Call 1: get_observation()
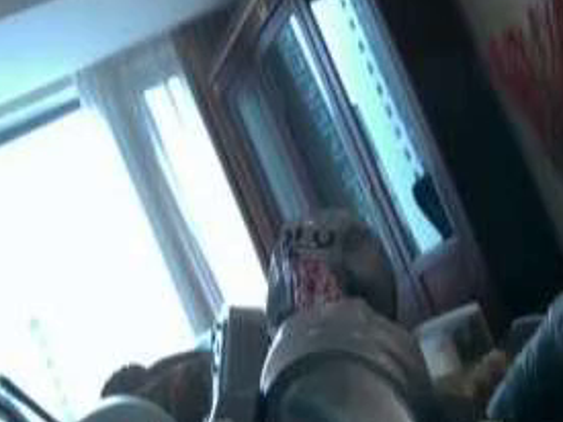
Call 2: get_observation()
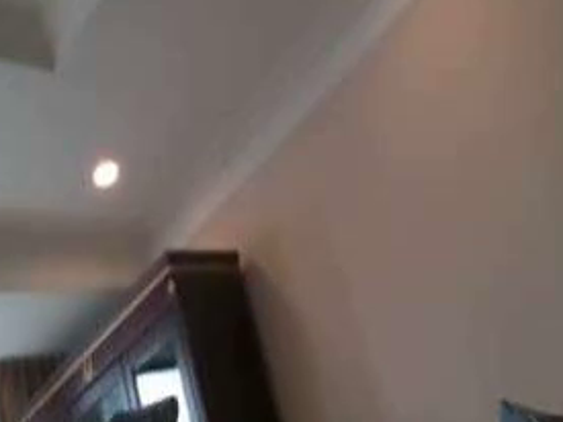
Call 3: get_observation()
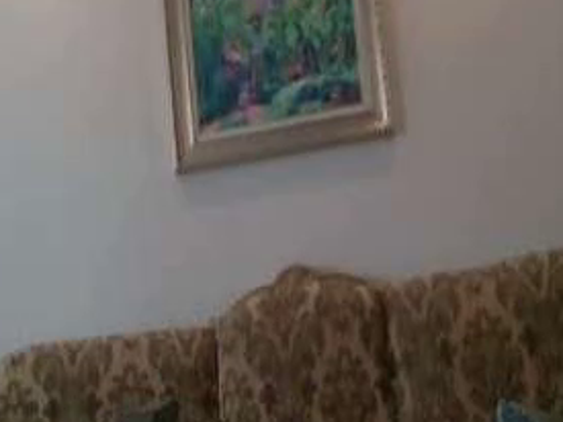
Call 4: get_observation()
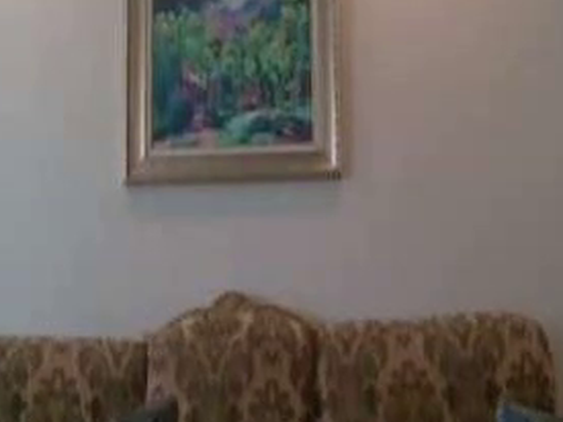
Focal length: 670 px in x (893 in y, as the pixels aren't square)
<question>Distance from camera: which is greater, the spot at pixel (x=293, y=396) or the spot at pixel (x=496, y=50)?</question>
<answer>the spot at pixel (x=496, y=50)</answer>
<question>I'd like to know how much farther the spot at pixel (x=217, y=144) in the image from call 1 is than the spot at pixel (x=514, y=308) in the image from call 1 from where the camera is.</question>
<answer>1.62 m</answer>
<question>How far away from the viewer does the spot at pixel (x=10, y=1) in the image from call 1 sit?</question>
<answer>2.80 m</answer>
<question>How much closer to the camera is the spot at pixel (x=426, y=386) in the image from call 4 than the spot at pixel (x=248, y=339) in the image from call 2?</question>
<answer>1.01 m</answer>
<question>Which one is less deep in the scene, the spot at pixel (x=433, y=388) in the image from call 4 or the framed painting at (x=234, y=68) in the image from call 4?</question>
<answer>the spot at pixel (x=433, y=388) in the image from call 4</answer>
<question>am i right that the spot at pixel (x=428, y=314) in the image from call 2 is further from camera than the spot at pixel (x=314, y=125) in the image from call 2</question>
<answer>no</answer>
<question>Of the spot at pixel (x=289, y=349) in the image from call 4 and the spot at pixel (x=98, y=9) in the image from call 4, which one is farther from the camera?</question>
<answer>the spot at pixel (x=98, y=9) in the image from call 4</answer>
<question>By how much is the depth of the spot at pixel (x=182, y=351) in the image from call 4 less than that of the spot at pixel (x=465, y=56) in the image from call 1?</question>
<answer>0.70 m</answer>
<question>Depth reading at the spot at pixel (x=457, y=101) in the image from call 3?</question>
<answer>2.34 m</answer>
